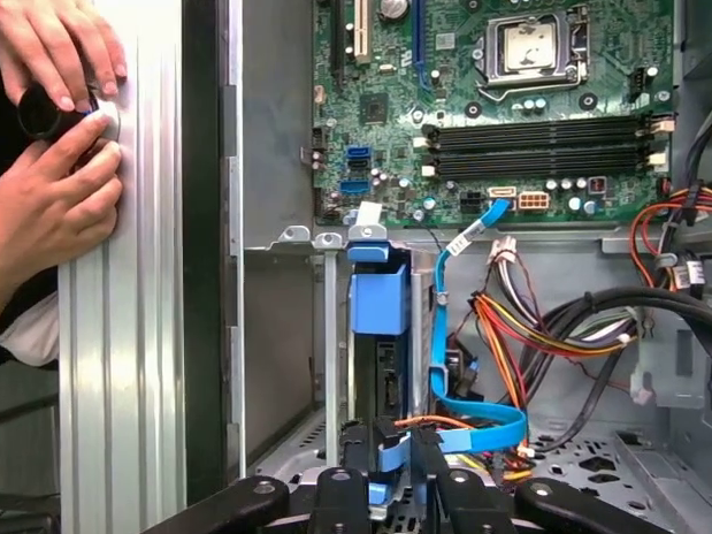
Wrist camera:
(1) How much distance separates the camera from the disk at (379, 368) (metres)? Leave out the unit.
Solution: 0.21
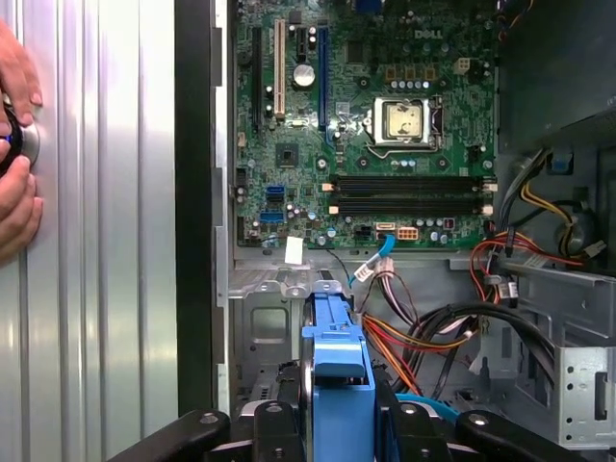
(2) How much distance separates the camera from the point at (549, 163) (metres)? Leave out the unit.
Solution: 0.37
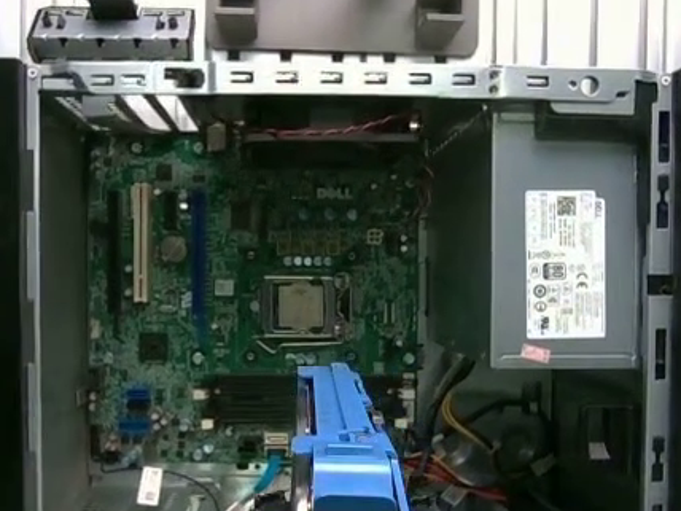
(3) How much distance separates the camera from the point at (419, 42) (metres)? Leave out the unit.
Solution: 0.49
